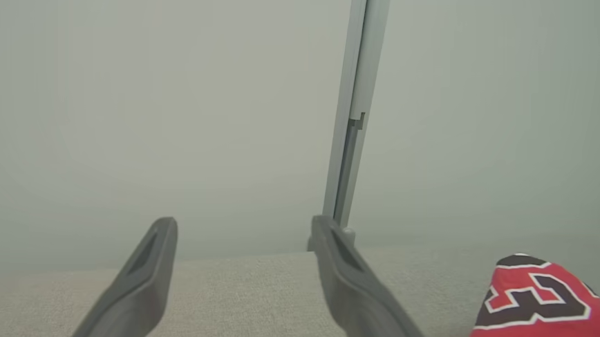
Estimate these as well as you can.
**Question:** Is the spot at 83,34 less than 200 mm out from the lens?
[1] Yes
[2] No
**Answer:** 2

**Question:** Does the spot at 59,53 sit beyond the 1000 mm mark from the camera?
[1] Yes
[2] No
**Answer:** 2

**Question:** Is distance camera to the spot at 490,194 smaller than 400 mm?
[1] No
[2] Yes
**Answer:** 1

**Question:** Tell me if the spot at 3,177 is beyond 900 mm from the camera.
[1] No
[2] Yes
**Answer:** 1

